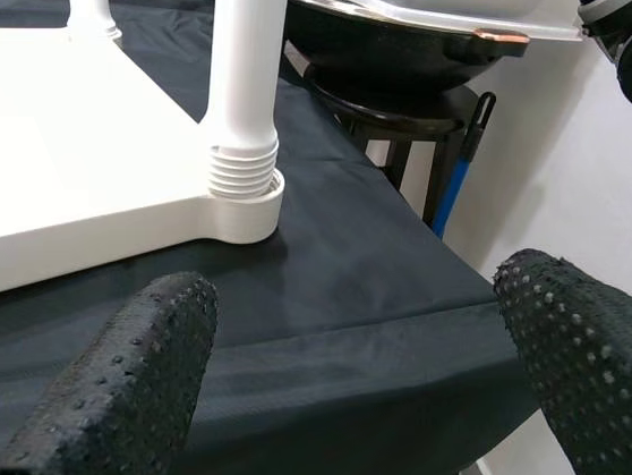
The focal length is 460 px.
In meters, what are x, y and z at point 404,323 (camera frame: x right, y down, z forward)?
(0.056, 0.054, 0.287)

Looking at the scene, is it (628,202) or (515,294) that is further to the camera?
(628,202)

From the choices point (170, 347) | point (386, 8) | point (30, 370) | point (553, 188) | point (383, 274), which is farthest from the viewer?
point (553, 188)

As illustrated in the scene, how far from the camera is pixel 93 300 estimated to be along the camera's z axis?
27.4cm

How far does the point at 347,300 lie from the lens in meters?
0.297

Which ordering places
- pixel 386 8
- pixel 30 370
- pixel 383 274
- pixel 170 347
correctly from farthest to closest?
pixel 386 8 > pixel 383 274 > pixel 30 370 > pixel 170 347

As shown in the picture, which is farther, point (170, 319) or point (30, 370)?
point (30, 370)

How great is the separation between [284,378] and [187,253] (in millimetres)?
120

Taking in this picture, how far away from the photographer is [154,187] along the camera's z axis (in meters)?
0.317

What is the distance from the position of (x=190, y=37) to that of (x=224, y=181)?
450mm

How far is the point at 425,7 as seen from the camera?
0.545 meters

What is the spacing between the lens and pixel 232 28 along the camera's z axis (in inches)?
9.96

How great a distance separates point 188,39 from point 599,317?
0.689 meters

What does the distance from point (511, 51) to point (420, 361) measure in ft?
1.403

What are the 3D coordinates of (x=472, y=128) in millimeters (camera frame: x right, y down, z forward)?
(237, -164, 688)

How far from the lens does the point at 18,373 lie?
0.230 meters

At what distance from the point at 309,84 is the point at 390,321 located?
0.480 meters

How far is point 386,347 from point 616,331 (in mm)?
209

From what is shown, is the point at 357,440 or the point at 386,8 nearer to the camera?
the point at 357,440

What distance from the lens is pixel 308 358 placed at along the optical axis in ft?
0.846

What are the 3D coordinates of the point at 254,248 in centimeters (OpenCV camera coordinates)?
(-4.4, 0.8, 33.0)

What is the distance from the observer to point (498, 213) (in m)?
0.892

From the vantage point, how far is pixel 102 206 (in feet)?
0.964
